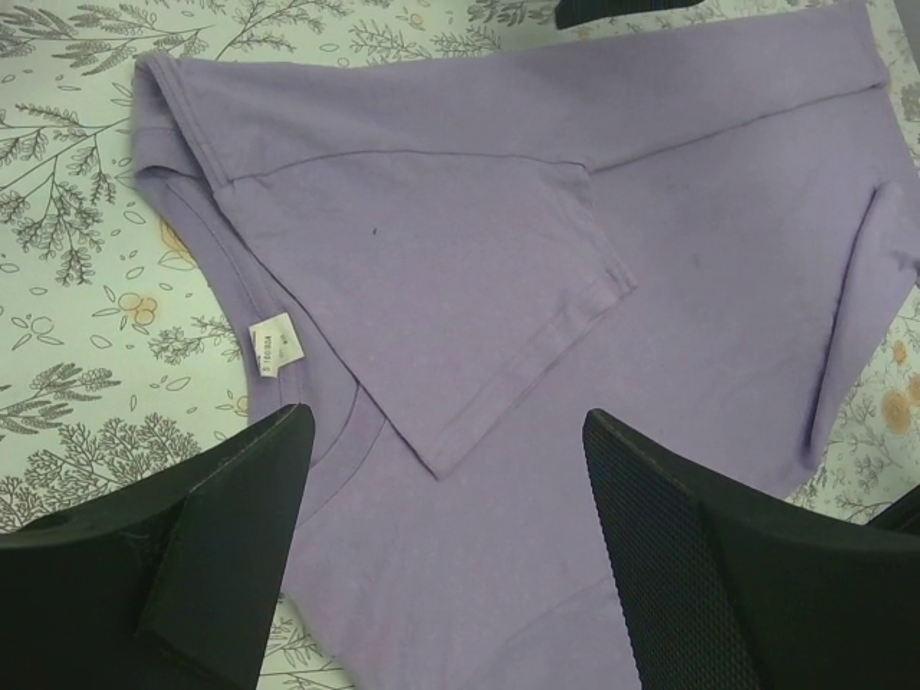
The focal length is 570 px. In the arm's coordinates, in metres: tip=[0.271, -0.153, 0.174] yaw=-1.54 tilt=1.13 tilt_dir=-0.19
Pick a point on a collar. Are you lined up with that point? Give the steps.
Collar: pixel (334, 449)
Spot straight below the gripper: (321, 440)
Error right in the picture ≈ 0.007 m
Error up in the picture ≈ -0.004 m
Picture right, in the arm's axes = (cos(yaw), sin(yaw)) = (cos(-1.54), sin(-1.54)) = (0.031, -1.000)
Picture up, in the arm's axes = (-sin(yaw), cos(yaw)) = (1.000, 0.031)
Move = error right × picture right + error up × picture up = 0.007 × (0.031, -1.000) + (-0.004) × (1.000, 0.031) = (-0.004, -0.007) m
New position = tip + move = (0.271, -0.153) + (-0.004, -0.007) = (0.267, -0.160) m
Distance to move = √((-0.004)² + (-0.007)²) = 0.008 m
Lined up (within 0.02 m)? 0.008 < 0.02, so yes
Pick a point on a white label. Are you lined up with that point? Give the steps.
White label: pixel (275, 344)
Spot straight below the gripper: (321, 440)
Error right in the picture ≈ -0.027 m
Error up in the picture ≈ 0.047 m
Picture right, in the arm's axes = (cos(yaw), sin(yaw)) = (cos(-1.54), sin(-1.54)) = (0.031, -1.000)
Picture up, in the arm's axes = (-sin(yaw), cos(yaw)) = (1.000, 0.031)
Move = error right × picture right + error up × picture up = -0.027 × (0.031, -1.000) + 0.047 × (1.000, 0.031) = (0.046, 0.028) m
New position = tip + move = (0.271, -0.153) + (0.046, 0.028) = (0.317, -0.125) m
Distance to move = √(0.046² + 0.028²) = 0.054 m
Lined up (within 0.02 m)? 0.054 ≥ 0.02, so no
